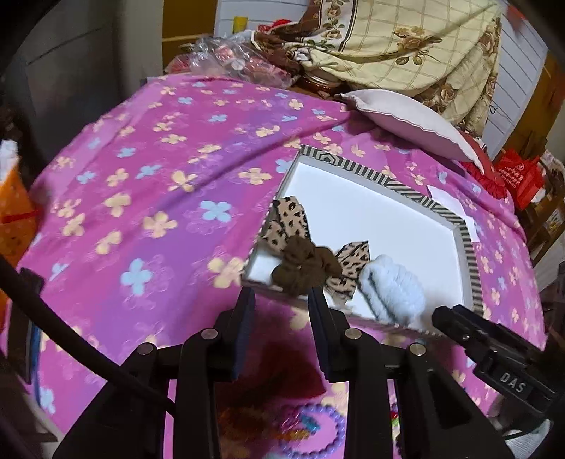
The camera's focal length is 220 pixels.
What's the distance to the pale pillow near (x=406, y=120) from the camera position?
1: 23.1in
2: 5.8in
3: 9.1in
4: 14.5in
4
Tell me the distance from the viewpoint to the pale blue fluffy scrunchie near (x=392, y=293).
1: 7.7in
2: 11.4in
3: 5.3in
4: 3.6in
1
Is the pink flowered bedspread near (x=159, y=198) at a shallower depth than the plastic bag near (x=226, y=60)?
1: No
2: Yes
2
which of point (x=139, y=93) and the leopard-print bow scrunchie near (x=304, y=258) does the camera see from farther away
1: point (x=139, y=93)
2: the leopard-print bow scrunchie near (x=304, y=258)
1
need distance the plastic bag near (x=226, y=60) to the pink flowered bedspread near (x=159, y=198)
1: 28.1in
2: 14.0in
1
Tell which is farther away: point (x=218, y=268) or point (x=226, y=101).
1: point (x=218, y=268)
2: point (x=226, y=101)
2
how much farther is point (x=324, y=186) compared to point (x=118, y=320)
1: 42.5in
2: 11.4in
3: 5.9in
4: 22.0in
3
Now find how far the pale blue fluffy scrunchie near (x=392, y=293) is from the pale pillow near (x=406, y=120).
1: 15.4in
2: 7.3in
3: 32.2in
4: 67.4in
1
